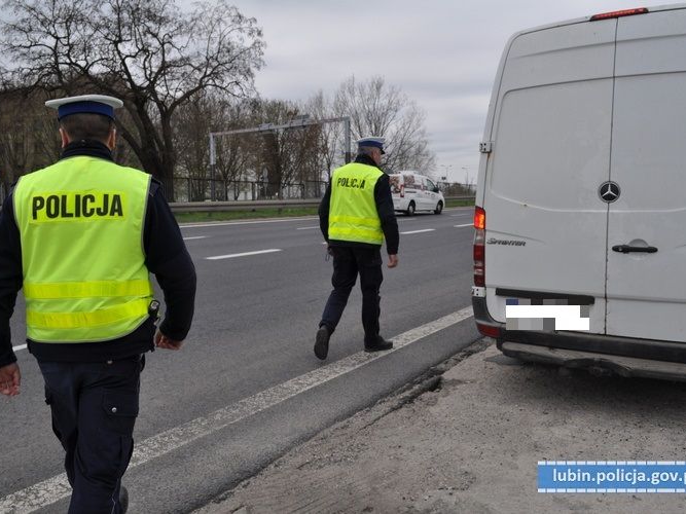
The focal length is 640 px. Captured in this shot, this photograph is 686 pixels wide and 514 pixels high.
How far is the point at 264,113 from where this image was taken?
52.7 meters

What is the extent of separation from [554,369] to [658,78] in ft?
7.42

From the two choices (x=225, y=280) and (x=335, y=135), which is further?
(x=335, y=135)

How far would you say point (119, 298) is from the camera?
2247mm

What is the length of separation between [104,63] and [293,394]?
30.1 metres

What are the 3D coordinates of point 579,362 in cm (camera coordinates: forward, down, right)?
(391, 65, 145)

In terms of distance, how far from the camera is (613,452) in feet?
11.1

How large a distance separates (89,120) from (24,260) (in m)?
0.54

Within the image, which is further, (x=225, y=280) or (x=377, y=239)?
(x=225, y=280)

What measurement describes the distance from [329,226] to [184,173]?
4877cm

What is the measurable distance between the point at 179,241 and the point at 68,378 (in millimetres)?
615

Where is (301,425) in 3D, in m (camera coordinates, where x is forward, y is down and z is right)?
(3.98, 1.05, -0.26)

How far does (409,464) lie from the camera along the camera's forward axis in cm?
330

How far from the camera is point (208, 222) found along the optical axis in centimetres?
2094

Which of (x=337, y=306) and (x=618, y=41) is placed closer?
(x=618, y=41)

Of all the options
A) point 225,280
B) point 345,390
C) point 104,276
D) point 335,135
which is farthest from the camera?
point 335,135

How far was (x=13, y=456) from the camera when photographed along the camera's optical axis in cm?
353

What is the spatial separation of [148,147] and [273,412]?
31.8 m

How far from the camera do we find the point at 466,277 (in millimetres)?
9680

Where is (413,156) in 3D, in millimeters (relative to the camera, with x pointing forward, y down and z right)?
(60285, -9473, 6709)

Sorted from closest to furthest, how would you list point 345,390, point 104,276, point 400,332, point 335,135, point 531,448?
point 104,276 < point 531,448 < point 345,390 < point 400,332 < point 335,135

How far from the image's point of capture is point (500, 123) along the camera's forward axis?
13.9 feet

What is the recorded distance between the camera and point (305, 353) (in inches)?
220
